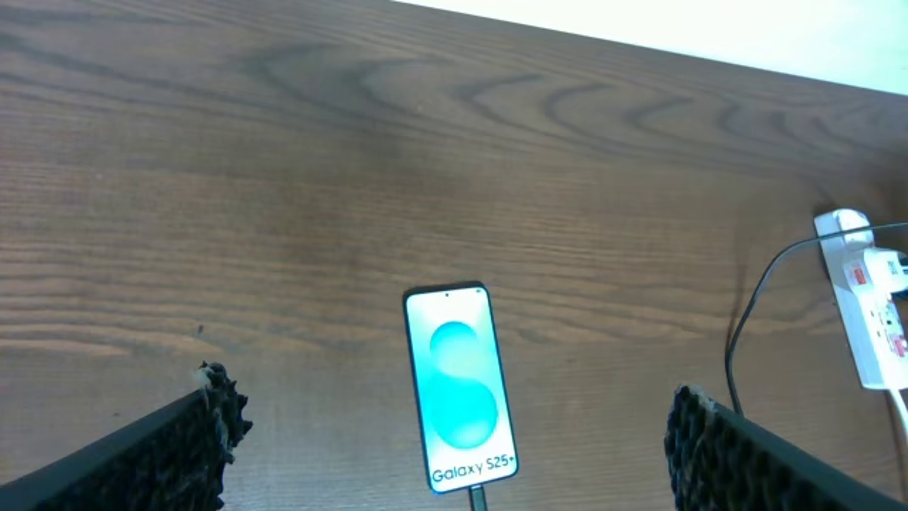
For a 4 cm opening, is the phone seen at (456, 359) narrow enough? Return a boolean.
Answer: false
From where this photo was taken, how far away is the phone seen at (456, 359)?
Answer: 38.0 cm
